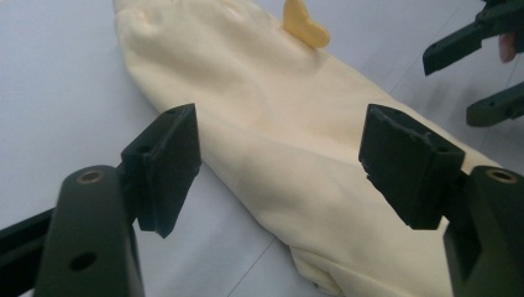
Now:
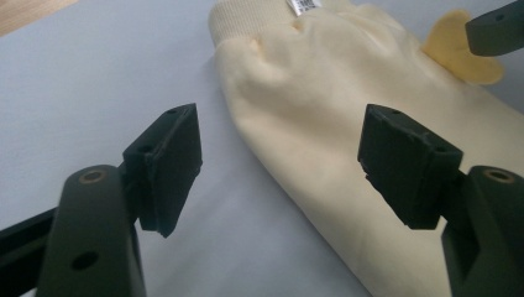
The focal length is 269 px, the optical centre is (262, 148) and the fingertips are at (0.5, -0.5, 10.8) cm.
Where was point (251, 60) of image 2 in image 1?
[137, 22]
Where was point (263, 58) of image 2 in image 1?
[147, 22]
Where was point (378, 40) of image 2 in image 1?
[235, 12]
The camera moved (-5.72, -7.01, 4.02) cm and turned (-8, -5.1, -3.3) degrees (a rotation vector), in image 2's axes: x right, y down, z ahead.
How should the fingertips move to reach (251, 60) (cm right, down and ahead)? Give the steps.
Match in image 1: (137, 22)
Lens distortion: small
Without the rotation = (137, 22) rotated by (8, 5.1, 3.3) degrees = (165, -28)
Shift in y = -28 − 60 = -88 px
Pixels from centre = -28 − 148 = -176 px
Depth = (focal length × move down − pixels from centre × move ahead) / shift = (269 × (-7.01) − (-176) × 4.02) / (-88) = (-1885.69 − (-707.52)) / (-88) = -1178.17 / (-88) = 13.4 cm
Right of the camera = (x − centre x) × depth / focal length = (251 − 262) × 13.4 / 269 = -0.5 cm
Down from the camera = (y − centre y) × depth / focal length = (60 − 148) × 13.4 / 269 = -4.4 cm
From the fingertips = (right, down, depth) − fingertips = (-0.5, -4.4, 13.4) − (0.5, -0.5, 10.8) = (-1.0, -3.9, 2.6) cm
Between the fingers? no
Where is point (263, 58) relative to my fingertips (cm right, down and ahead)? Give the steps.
Match in image 1: (147, 22)
Lens distortion: small
Without the rotation = (147, 22) rotated by (8, 5.1, 3.3) degrees = (175, -28)
Shift in x = 175 − 263 = -88 px
Pixels from centre = 175 − 262 = -87 px
Depth = (focal length × move right − pixels from centre × move ahead) / shift = (269 × (-5.72) − (-87) × 4.02) / (-88) = (-1538.68 − (-349.74)) / (-88) = -1188.94 / (-88) = 13.5 cm
Right of the camera = (x − centre x) × depth / focal length = (263 − 262) × 13.5 / 269 = 0.1 cm
Down from the camera = (y − centre y) × depth / focal length = (58 − 148) × 13.5 / 269 = -4.5 cm
From the fingertips = (right, down, depth) − fingertips = (0.1, -4.5, 13.5) − (0.5, -0.5, 10.8) = (-0.4, -4.0, 2.7) cm
Between the fingers? no
